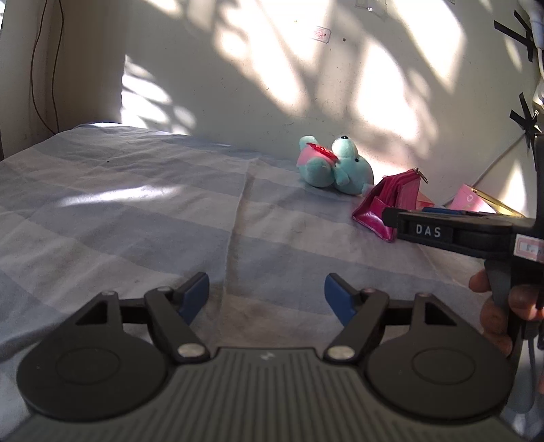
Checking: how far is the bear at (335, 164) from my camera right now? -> 12.3 in.
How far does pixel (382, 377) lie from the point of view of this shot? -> 1.9 in.
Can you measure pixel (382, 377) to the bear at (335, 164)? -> 11.5 in.
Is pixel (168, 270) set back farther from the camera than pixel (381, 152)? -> No.
